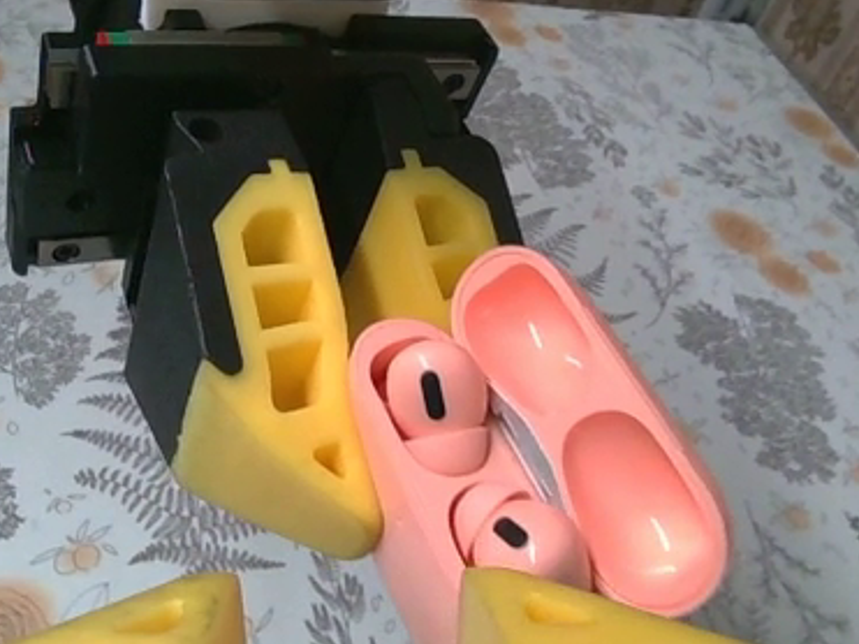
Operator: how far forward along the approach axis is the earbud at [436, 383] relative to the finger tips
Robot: 1.8 inches.
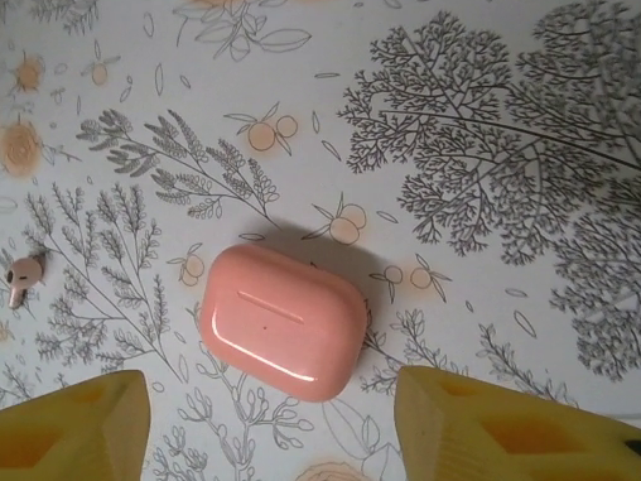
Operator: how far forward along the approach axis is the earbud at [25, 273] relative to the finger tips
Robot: 5.1 inches.
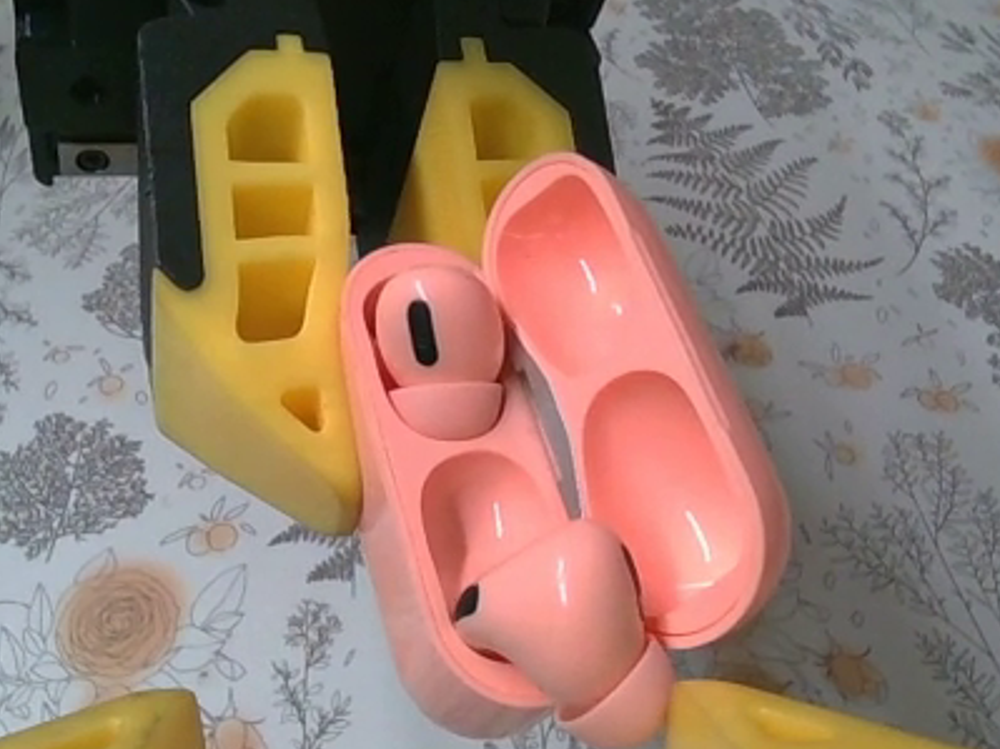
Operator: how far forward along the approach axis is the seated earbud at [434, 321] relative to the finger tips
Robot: 1.3 inches.
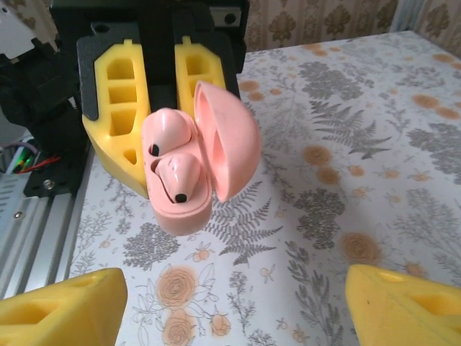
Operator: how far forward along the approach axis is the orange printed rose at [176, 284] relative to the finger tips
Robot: 5.5 inches.
